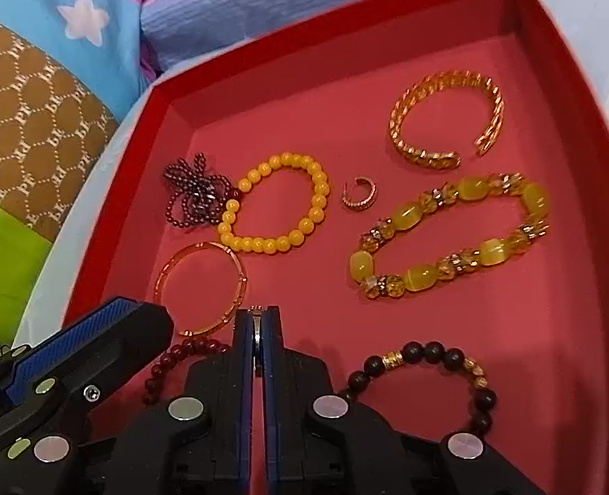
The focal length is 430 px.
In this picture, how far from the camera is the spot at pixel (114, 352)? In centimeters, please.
I'd say 11.8 centimeters.
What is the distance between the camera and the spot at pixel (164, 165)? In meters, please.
The camera is 0.270 meters from the spot at pixel (164, 165).
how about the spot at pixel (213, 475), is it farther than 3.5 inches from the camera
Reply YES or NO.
NO.
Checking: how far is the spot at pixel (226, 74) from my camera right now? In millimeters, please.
254 millimeters, roughly.
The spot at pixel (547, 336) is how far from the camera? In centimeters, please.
13.6 centimeters from the camera.
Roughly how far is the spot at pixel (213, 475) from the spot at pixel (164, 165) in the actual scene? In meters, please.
Close to 0.237 meters.
